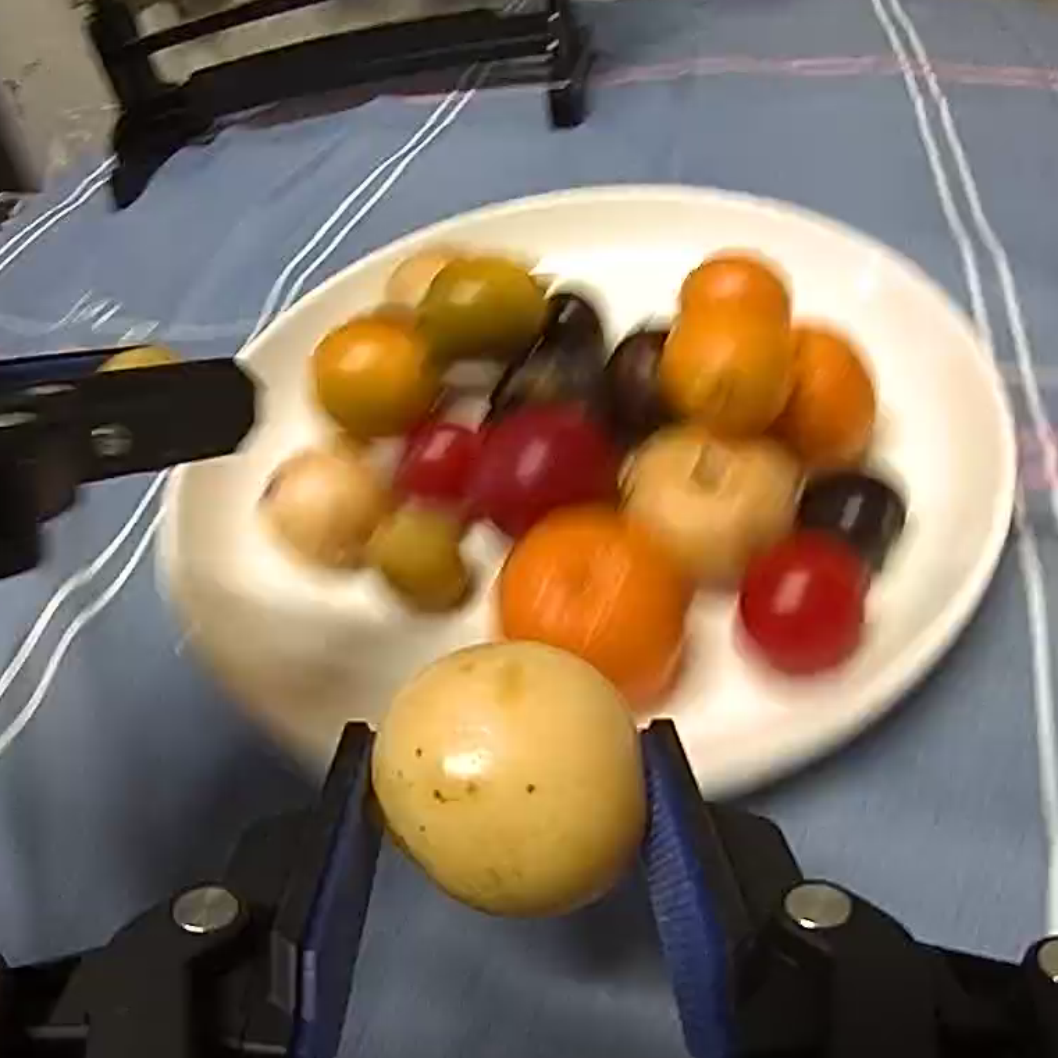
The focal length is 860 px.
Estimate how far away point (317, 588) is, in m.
0.253
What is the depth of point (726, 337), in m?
0.204
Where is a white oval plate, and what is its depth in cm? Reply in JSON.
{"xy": [305, 648], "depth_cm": 23.4}
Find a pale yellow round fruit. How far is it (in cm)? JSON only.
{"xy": [506, 761], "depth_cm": 9.8}
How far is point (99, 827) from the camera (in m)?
0.215
